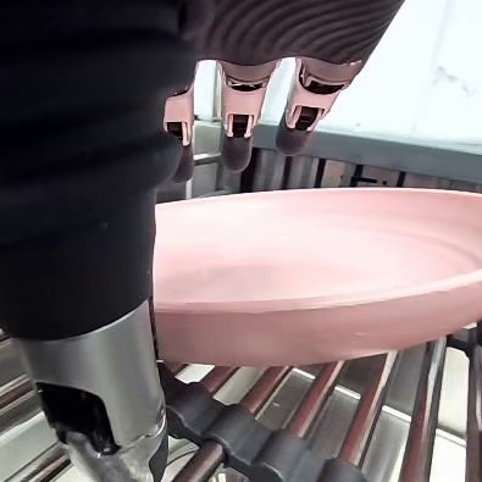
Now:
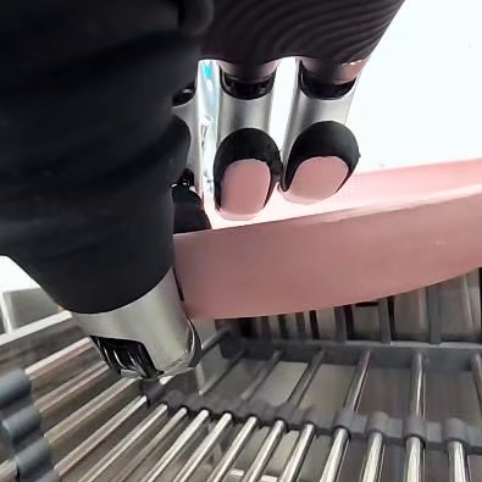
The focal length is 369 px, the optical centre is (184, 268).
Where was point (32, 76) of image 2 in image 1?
on the gripper
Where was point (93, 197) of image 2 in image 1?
on the gripper
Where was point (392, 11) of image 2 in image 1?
on the gripper
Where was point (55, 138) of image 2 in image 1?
on the gripper
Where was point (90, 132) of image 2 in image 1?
on the gripper
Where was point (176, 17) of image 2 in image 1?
on the gripper
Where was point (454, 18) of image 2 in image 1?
out of view
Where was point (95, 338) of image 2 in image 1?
on the gripper
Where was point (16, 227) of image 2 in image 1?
on the gripper
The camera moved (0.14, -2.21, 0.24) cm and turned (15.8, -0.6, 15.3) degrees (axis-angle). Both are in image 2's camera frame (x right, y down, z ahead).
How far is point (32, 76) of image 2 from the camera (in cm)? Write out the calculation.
Match in image 1: it moves with the camera, so can't triangulate
Estimated depth: about 4.6 cm
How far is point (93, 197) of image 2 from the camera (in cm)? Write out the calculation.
Match in image 1: it moves with the camera, so can't triangulate
Estimated depth: about 5.7 cm
